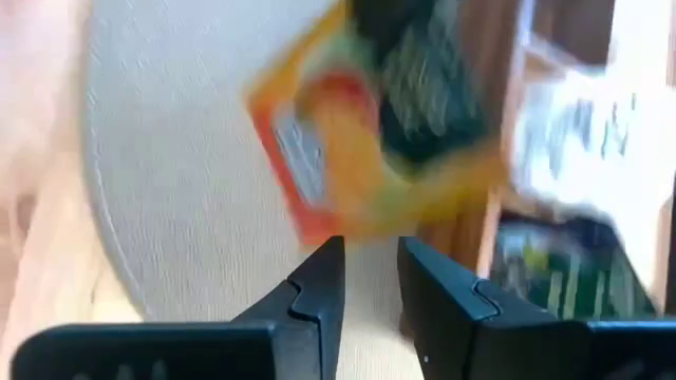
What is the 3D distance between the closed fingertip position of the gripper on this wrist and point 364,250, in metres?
0.072

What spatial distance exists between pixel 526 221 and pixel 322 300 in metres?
0.130

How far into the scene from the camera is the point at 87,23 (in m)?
0.133

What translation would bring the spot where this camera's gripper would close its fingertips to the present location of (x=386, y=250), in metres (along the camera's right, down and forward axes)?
(0.013, 0.014, 0.075)

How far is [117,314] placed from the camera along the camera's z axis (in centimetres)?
13.5

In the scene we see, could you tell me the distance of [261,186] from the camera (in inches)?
6.26

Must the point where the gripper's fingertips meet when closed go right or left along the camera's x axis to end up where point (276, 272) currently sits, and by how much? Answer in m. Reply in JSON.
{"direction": "left", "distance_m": 0.042}

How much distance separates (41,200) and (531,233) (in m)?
0.202

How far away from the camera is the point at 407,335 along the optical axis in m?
0.189

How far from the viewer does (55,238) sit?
12.8 centimetres

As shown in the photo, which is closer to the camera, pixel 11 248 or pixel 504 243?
pixel 11 248

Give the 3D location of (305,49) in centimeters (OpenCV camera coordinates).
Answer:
(-1.8, -6.9, 16.5)

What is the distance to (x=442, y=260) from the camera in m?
0.085

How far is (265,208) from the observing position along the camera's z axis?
159mm

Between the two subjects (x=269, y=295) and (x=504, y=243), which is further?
(x=504, y=243)

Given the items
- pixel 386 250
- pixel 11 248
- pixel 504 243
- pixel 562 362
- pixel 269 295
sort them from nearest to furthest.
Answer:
pixel 562 362
pixel 269 295
pixel 11 248
pixel 504 243
pixel 386 250

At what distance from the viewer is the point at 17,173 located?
0.124 metres

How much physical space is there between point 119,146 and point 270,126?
6.2cm

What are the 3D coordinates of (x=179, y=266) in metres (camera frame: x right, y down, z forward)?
(-0.069, 0.032, 0.144)

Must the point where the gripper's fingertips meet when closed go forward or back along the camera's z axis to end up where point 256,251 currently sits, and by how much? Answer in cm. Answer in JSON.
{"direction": "forward", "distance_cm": 4.8}

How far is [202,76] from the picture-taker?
0.149 m

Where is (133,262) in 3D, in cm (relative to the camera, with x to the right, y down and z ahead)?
(-8.5, 2.9, 13.7)

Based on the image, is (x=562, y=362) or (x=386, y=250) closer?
(x=562, y=362)

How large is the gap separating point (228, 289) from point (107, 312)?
46 millimetres

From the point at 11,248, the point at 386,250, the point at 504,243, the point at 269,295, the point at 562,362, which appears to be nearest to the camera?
the point at 562,362

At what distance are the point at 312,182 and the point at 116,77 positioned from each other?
0.092m

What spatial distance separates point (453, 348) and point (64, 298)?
14.2 centimetres
